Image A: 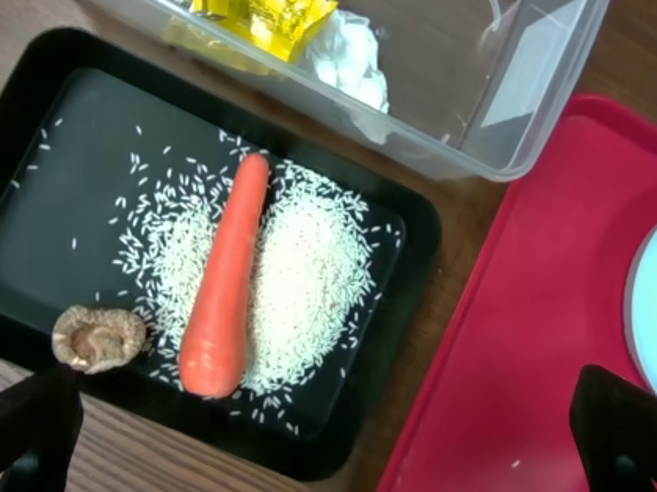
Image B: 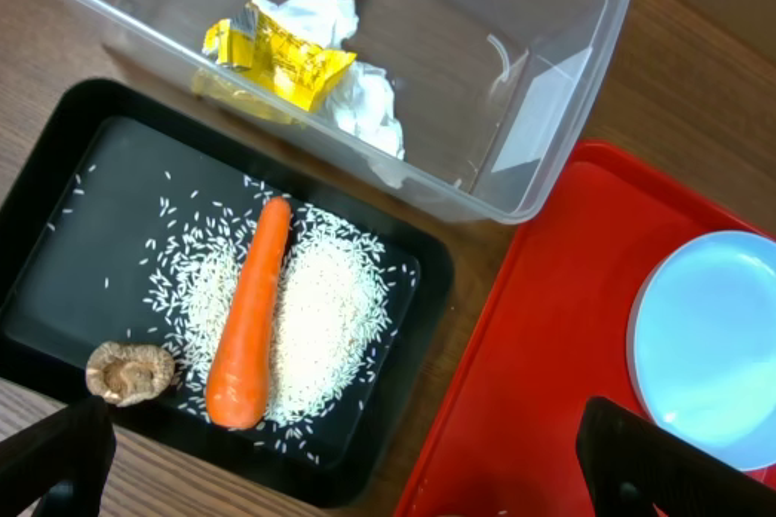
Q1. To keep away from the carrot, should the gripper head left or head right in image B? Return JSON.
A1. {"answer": "right"}

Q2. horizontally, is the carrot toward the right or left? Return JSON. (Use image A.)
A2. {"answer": "left"}

